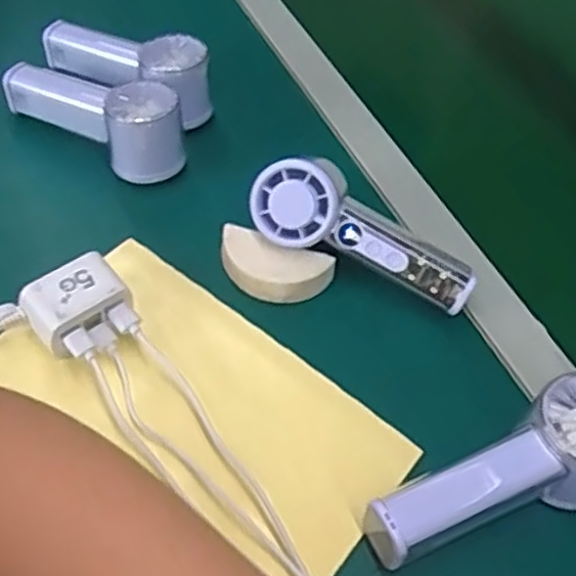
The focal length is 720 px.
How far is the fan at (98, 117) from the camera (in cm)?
56.8
